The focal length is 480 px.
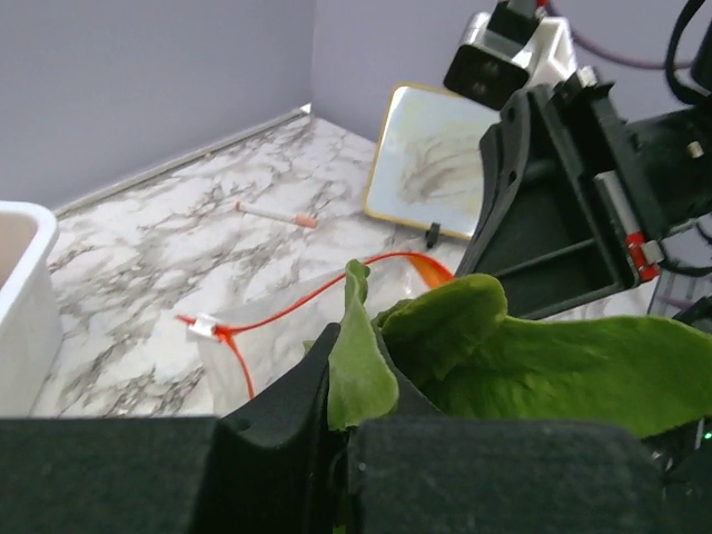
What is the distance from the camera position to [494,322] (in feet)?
0.449

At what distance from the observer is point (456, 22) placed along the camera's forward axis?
78.0 cm

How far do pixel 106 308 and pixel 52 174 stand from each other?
237mm

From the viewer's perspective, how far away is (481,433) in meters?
0.033

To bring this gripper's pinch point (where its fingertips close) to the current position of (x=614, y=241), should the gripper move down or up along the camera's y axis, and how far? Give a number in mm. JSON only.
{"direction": "up", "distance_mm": 31}

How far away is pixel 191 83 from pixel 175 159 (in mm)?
122

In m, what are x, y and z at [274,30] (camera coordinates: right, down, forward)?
(-0.145, -0.421, 0.864)

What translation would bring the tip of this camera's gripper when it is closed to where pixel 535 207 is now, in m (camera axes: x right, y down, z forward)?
(0.083, -0.047, 0.065)

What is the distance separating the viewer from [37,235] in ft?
1.372

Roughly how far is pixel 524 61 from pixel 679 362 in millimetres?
171

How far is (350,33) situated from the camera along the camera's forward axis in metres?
0.906

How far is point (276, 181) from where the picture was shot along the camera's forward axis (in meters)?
0.792

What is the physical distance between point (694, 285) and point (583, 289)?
2.164 feet

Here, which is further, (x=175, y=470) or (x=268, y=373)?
(x=268, y=373)

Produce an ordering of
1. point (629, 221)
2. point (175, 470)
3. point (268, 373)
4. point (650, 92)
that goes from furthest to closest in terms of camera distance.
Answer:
point (650, 92)
point (268, 373)
point (629, 221)
point (175, 470)

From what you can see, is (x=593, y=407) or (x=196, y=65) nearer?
(x=593, y=407)

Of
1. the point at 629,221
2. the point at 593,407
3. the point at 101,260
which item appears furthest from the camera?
the point at 101,260

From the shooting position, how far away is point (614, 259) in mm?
197

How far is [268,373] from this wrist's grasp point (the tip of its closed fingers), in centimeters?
40.1

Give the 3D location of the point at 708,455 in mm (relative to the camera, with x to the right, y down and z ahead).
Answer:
(379, 203, 497)

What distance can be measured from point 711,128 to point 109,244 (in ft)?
2.090

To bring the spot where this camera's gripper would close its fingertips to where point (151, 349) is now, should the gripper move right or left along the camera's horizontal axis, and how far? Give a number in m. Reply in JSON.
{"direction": "left", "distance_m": 0.215}

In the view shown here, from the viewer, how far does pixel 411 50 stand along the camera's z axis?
0.852 metres

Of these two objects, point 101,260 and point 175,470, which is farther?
point 101,260

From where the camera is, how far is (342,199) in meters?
0.776

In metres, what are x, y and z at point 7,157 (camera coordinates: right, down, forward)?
(-0.426, -0.134, 0.600)

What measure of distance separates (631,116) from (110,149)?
76.4cm
